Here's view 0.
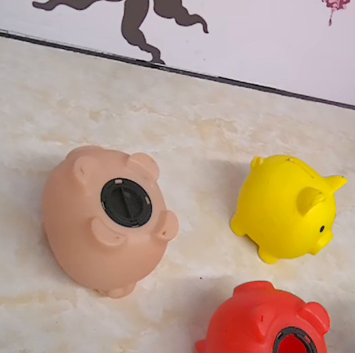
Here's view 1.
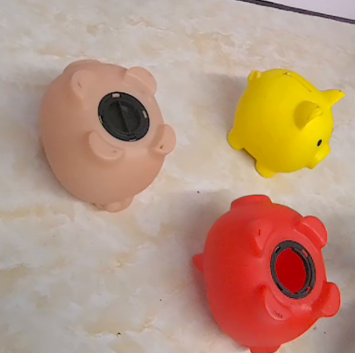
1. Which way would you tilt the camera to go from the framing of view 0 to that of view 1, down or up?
down
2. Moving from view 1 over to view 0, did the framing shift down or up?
up
